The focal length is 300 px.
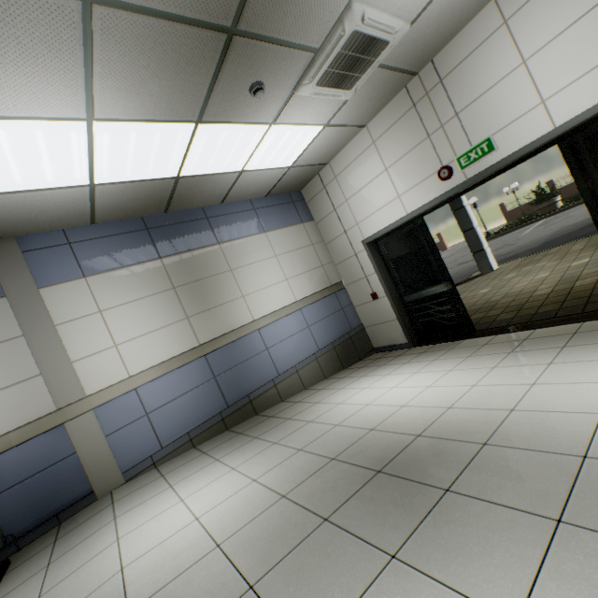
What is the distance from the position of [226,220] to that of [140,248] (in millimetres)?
1541

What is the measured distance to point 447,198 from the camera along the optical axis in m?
4.52

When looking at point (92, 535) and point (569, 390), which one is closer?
point (569, 390)

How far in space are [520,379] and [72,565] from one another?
399 cm

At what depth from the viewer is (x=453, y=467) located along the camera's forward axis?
183 cm

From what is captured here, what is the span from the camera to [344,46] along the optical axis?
9.78ft

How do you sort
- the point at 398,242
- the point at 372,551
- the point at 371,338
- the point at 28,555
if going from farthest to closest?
the point at 371,338 > the point at 398,242 > the point at 28,555 > the point at 372,551

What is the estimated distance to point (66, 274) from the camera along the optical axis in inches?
153

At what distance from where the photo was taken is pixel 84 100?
2.39 metres

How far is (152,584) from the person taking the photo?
1720 millimetres

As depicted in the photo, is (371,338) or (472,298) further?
(472,298)

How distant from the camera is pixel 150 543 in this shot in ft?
7.05

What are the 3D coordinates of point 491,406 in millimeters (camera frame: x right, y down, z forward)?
(1550, 867, 2402)

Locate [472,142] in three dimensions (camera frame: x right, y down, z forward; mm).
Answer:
(2302, -2078, 3971)

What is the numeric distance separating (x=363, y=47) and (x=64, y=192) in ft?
11.7

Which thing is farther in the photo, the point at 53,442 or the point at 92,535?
the point at 53,442

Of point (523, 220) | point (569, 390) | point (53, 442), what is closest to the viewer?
point (569, 390)

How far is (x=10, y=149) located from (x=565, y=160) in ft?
18.7

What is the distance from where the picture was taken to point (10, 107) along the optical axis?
2199mm

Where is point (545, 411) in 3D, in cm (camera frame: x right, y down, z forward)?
(171, 78, 208)

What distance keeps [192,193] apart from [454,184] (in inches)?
153

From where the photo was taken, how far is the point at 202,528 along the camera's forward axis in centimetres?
211

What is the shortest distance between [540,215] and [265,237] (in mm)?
22686
